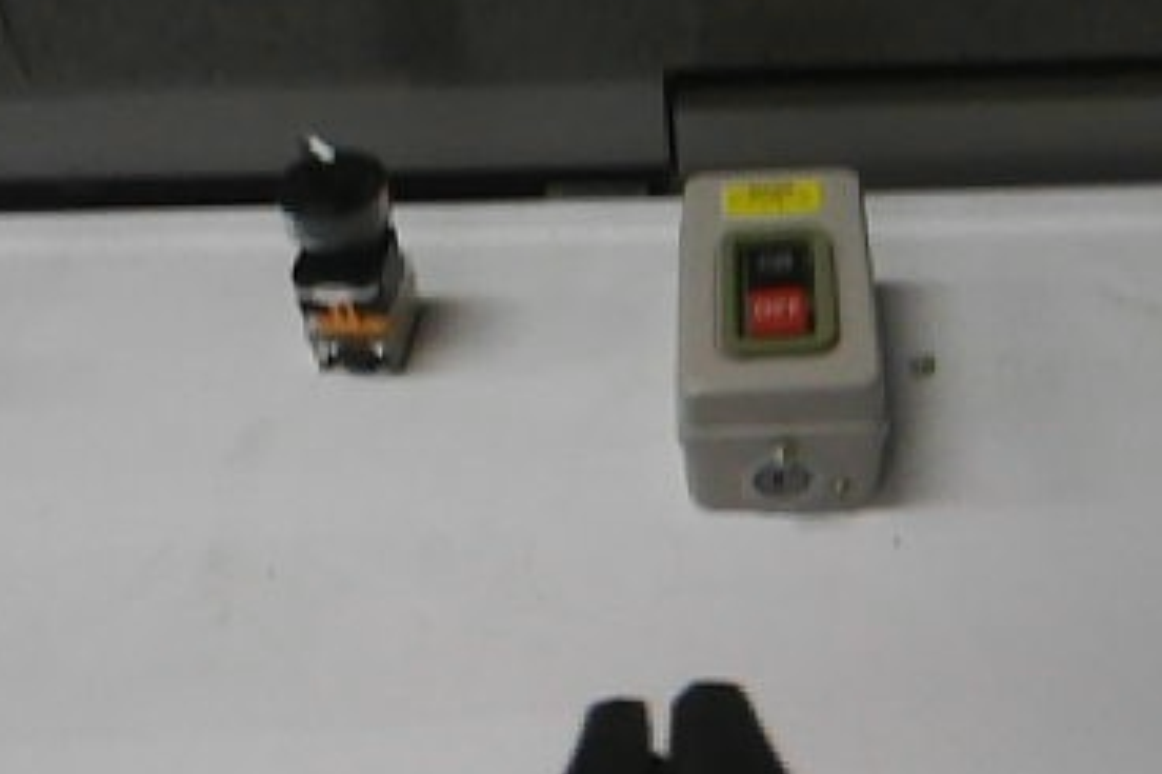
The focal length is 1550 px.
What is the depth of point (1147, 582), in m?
0.428
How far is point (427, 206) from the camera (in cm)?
57.8
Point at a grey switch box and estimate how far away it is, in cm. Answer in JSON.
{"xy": [778, 330], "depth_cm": 43.5}
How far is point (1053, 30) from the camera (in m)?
0.508
